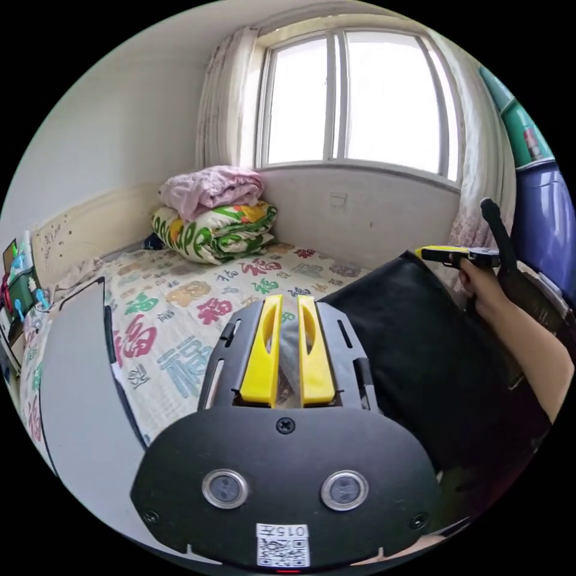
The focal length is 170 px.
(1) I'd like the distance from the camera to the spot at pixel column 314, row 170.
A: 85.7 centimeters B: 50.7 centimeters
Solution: A
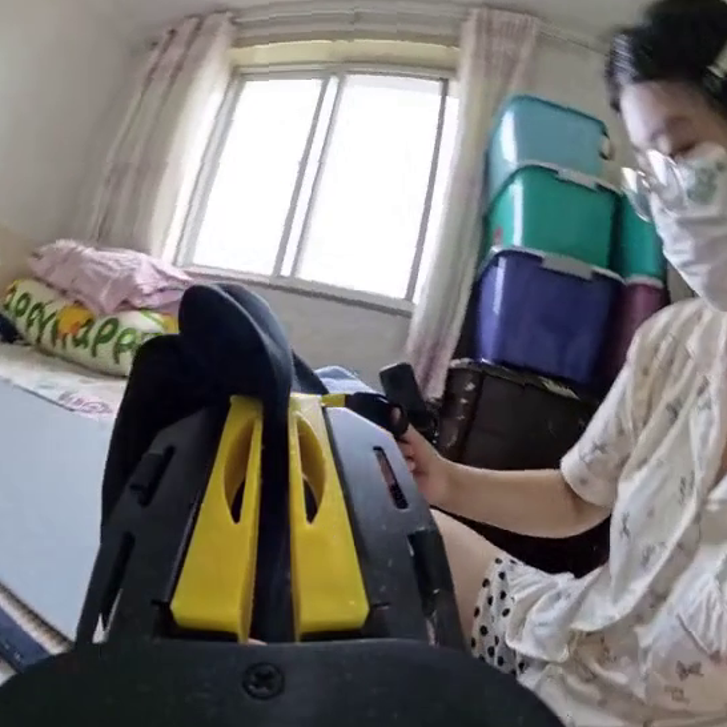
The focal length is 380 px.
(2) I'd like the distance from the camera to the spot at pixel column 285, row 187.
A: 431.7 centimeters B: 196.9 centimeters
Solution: B
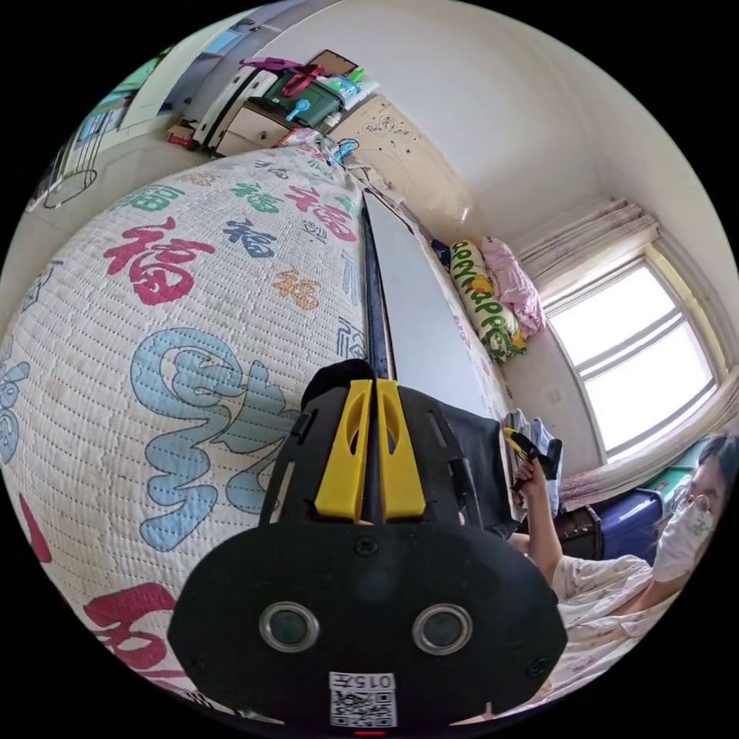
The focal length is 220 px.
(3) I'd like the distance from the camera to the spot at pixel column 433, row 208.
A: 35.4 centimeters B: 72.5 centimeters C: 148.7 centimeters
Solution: C
